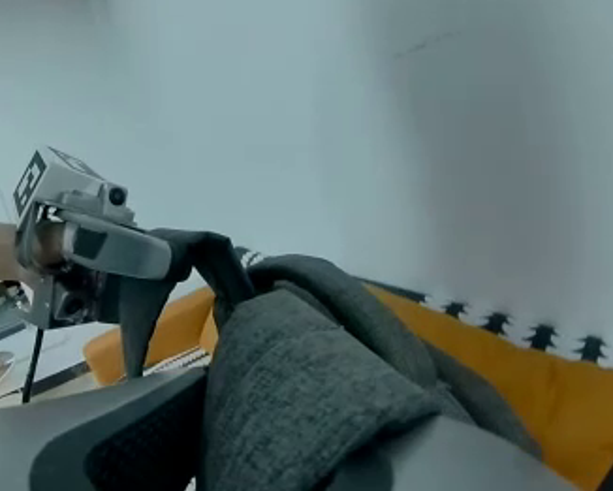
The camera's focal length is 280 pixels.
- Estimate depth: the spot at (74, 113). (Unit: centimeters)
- Approximately 121.7 cm.
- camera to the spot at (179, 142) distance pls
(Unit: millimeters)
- About 955 mm.
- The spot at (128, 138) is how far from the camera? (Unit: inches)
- Maybe 56.5 in.
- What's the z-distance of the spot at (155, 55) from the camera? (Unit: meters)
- I'd say 0.864 m.
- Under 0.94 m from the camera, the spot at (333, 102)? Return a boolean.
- true
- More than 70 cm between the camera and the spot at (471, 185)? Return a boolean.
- false
